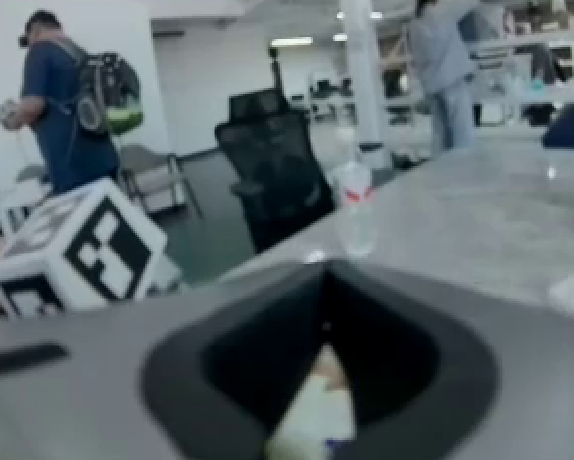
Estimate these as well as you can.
Question: Taking point (478, 249) as the closer one, how much farther is point (369, 47)?
A. 2.8 feet B. 6.1 feet C. 13.2 feet
Answer: B

Question: Find the distance between point (210, 34) and the camera.
A. 14.8 feet B. 25.8 feet
Answer: A

Question: Point (477, 261): less than 0.62 feet from camera?
A. No B. Yes
Answer: A

Question: Depth ordering question: point (341, 179) in front of point (377, 163) relative to the camera?
A. Yes B. No
Answer: A

Question: Camera-to-point (251, 8) range?
A. 11.7 feet B. 7.5 feet C. 28.8 feet D. 18.3 feet
Answer: A

